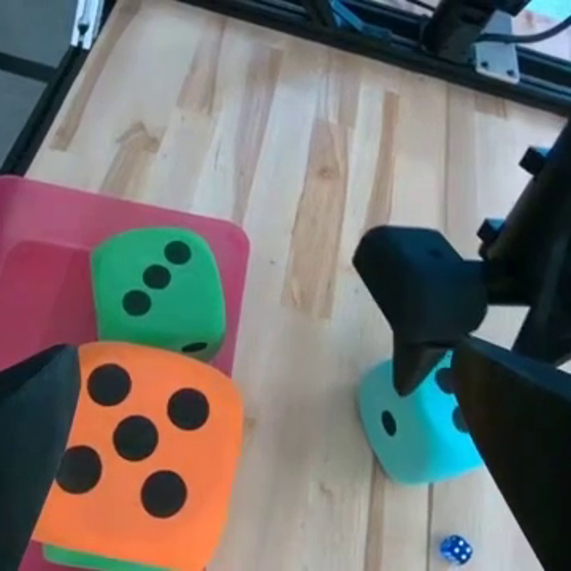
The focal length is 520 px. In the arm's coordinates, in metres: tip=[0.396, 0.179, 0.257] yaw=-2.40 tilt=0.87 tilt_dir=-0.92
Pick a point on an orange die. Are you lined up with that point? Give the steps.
Orange die: pixel (134, 509)
Going straight down, the gripper lands at: (226, 462)
Error right in the picture: about -0.034 m
Error up in the picture: about -0.018 m
Picture right, in the arm's axes = (cos(yaw), sin(yaw)) = (cos(-2.40), sin(-2.40)) = (-0.737, -0.675)
Picture up, in the arm's axes = (-sin(yaw), cos(yaw)) = (0.675, -0.737)
Move = error right * picture right + error up * picture up = -0.034 * (-0.737, -0.675) + (-0.018) * (0.675, -0.737) = (0.013, 0.036) m
Goal = tip + move = (0.396, 0.179) + (0.013, 0.036) = (0.409, 0.215) m
Length of the move = sqrt(0.013^2 + 0.036^2) = 0.038 m
Lined up (within 0.02 m)? 0.038 >= 0.02, so no
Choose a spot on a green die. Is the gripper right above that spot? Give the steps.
Green die: pixel (159, 295)
Going straight down, the gripper lands at: (226, 462)
Error right in the picture: about -0.034 m
Error up in the picture: about 0.107 m
Picture right, in the arm's axes = (cos(yaw), sin(yaw)) = (cos(-2.40), sin(-2.40)) = (-0.737, -0.675)
Picture up, in the arm's axes = (-sin(yaw), cos(yaw)) = (0.675, -0.737)
Move = error right * picture right + error up * picture up = -0.034 * (-0.737, -0.675) + 0.107 * (0.675, -0.737) = (0.097, -0.056) m
Goal = tip + move = (0.396, 0.179) + (0.097, -0.056) = (0.493, 0.123) m
Length of the move = sqrt(0.097^2 + (-0.056)^2) = 0.112 m
Lined up (within 0.02 m)? 0.112 >= 0.02, so no
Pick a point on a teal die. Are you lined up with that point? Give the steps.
Teal die: pixel (416, 429)
Going straight down, the gripper lands at: (226, 462)
Error right in the picture: about 0.126 m
Error up in the picture: about 0.039 m
Picture right, in the arm's axes = (cos(yaw), sin(yaw)) = (cos(-2.40), sin(-2.40)) = (-0.737, -0.675)
Picture up, in the arm's axes = (-sin(yaw), cos(yaw)) = (0.675, -0.737)
Move = error right * picture right + error up * picture up = 0.126 * (-0.737, -0.675) + 0.039 * (0.675, -0.737) = (-0.067, -0.114) m
Goal = tip + move = (0.396, 0.179) + (-0.067, -0.114) = (0.329, 0.065) m
Length of the move = sqrt((-0.067)^2 + (-0.114)^2) = 0.132 m
Lined up (within 0.02 m)? 0.132 >= 0.02, so no
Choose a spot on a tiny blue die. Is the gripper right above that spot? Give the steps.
Tiny blue die: pixel (456, 548)
Going straight down, the gripper lands at: (226, 462)
Error right in the picture: about 0.173 m
Error up in the picture: about -0.024 m
Picture right, in the arm's axes = (cos(yaw), sin(yaw)) = (cos(-2.40), sin(-2.40)) = (-0.737, -0.675)
Picture up, in the arm's axes = (-sin(yaw), cos(yaw)) = (0.675, -0.737)
Move = error right * picture right + error up * picture up = 0.173 * (-0.737, -0.675) + (-0.024) * (0.675, -0.737) = (-0.144, -0.099) m
Goal = tip + move = (0.396, 0.179) + (-0.144, -0.099) = (0.252, 0.080) m
Length of the move = sqrt((-0.144)^2 + (-0.099)^2) = 0.175 m
Lined up (within 0.02 m)? 0.175 >= 0.02, so no
